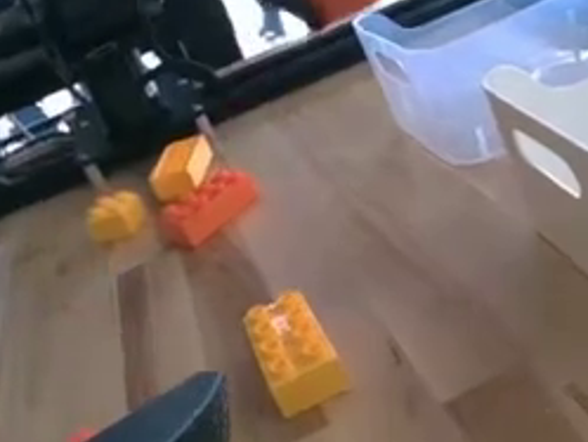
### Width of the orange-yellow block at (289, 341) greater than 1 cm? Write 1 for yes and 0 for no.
1

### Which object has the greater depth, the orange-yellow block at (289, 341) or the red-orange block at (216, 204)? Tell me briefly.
It would be the red-orange block.

